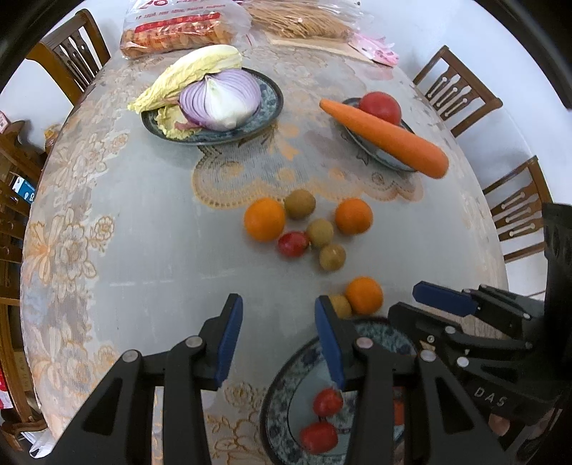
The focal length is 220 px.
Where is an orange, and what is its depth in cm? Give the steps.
Location: (265, 217)
Edge pixels: (264, 197), (264, 241)
Size in the image = 241 − 197 = 44 px
True size ≈ 3.5 cm
Distance from the camera = focal length × true size ÷ size in the image = 220 × 3.5 ÷ 44 = 17.5 cm
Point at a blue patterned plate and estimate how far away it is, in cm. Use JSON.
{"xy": [374, 152], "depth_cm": 25.1}
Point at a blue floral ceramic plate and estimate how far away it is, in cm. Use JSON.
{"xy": [286, 412], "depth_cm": 14.3}
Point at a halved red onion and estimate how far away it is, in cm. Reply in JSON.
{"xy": [219, 102], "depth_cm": 17.8}
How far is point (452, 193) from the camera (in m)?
0.28
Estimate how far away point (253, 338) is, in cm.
16.6
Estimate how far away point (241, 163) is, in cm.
21.3
